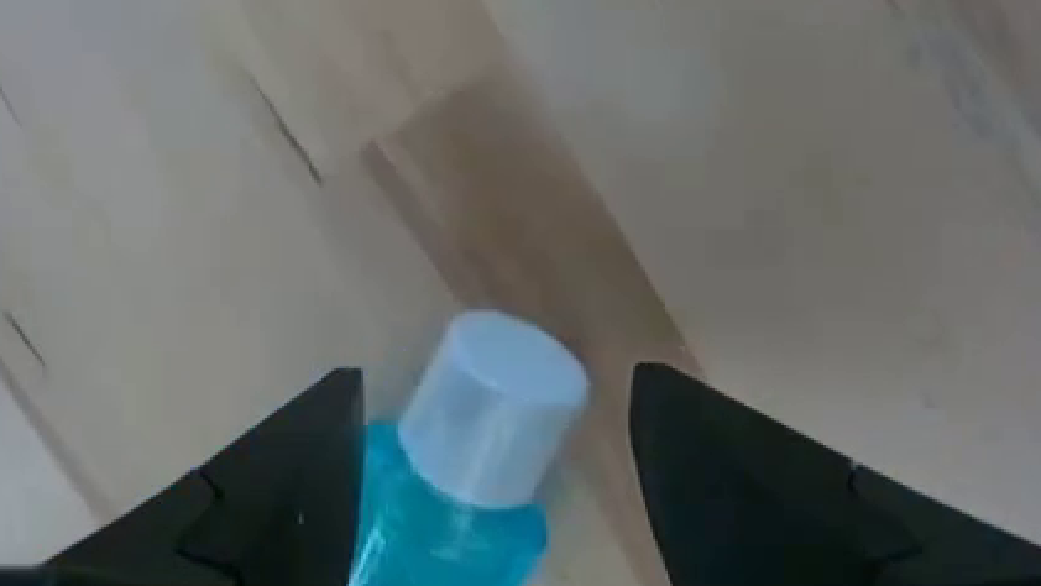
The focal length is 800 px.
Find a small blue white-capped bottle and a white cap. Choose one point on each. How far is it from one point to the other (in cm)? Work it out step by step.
Small blue white-capped bottle: at (458, 461), depth ≈ 11.5 cm
White cap: at (490, 399), depth ≈ 11.1 cm
Difference across the image ≈ 1.1 cm
Depth difference = 11.5 − 11.1 = 0.4 cm
Distance = √(difference across the image² + depth difference²) = √(1.1² + 0.4²) = 1.2 cm
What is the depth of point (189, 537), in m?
0.061
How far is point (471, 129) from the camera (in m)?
0.120
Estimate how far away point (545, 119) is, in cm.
11.6
